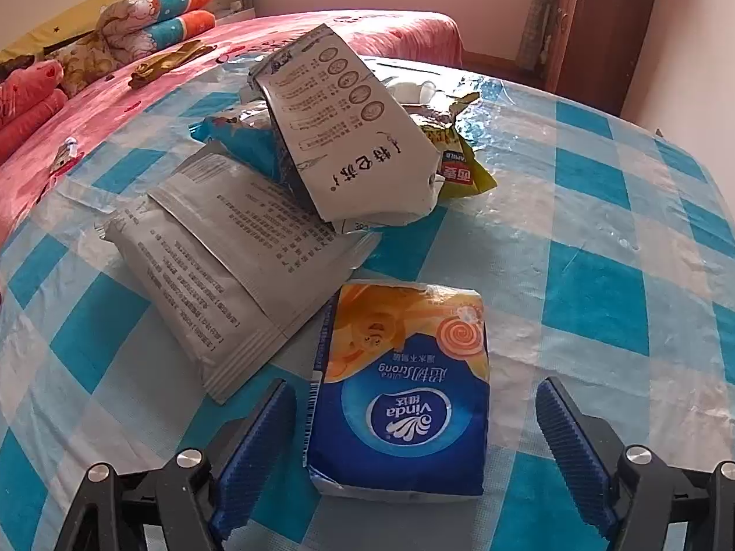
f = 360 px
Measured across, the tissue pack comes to 2.2 inches.
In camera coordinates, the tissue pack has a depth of 4.2 inches.
